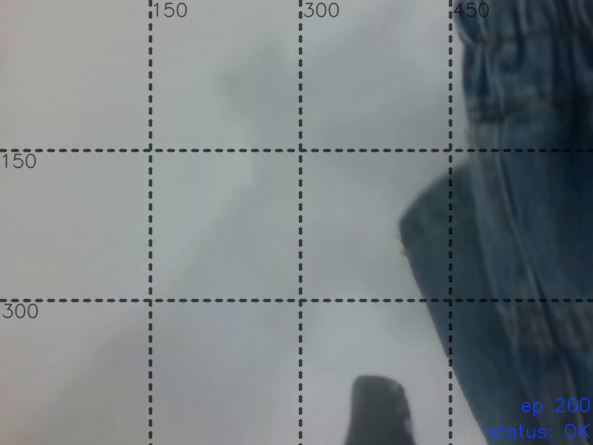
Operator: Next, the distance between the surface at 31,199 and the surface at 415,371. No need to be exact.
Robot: approximately 24 centimetres
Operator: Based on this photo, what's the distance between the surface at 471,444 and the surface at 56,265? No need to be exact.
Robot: approximately 24 centimetres
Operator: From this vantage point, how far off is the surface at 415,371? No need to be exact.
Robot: approximately 33 centimetres
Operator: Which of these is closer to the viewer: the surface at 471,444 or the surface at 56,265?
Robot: the surface at 471,444
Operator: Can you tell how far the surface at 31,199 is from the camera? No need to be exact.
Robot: approximately 45 centimetres
